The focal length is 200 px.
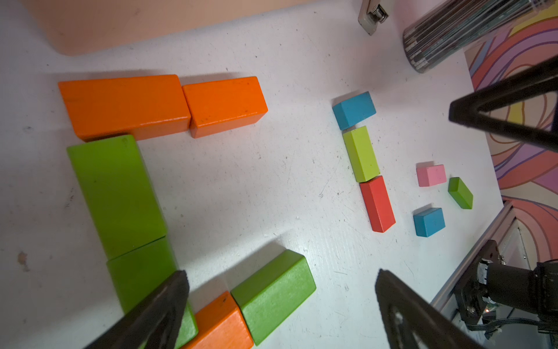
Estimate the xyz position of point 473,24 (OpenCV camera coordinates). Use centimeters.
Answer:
(27.8, -19.7, 27.8)

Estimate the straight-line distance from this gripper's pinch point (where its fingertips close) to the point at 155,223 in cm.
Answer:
7.7

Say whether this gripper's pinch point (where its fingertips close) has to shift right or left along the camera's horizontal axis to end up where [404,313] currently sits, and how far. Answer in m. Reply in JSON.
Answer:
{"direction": "right", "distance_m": 0.048}

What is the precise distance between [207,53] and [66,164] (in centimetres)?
12.3

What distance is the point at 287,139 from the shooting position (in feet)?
0.645

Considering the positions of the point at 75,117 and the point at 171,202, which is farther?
the point at 171,202

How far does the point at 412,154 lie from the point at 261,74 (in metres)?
0.262

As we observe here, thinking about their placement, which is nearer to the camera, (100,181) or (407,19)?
(100,181)

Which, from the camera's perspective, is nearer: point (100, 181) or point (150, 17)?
point (100, 181)

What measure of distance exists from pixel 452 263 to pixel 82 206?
48.0 cm

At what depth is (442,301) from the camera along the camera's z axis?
0.298 meters

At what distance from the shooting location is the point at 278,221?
0.594ft

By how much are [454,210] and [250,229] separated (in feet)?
1.276

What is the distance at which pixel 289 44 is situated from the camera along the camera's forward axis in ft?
0.699

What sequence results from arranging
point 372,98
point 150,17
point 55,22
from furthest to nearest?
point 372,98 > point 150,17 > point 55,22

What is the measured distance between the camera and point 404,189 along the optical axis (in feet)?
0.940

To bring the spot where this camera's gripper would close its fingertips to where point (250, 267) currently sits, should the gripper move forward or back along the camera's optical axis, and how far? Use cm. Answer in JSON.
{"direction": "forward", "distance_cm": 6.9}

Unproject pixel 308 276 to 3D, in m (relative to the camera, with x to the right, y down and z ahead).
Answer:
(0.024, 0.080, 0.158)

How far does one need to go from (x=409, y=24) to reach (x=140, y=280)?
0.504 metres

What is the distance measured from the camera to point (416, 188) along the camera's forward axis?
0.992ft

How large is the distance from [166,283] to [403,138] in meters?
0.336

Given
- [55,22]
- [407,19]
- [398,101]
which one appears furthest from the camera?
[407,19]

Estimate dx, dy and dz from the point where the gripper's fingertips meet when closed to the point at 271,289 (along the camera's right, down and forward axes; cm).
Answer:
(-0.6, 3.0, 4.7)

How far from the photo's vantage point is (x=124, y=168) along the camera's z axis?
10.9 centimetres

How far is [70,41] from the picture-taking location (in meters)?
0.113

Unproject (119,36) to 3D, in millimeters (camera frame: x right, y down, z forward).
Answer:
(-105, -83, 127)

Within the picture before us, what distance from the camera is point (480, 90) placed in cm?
14.8
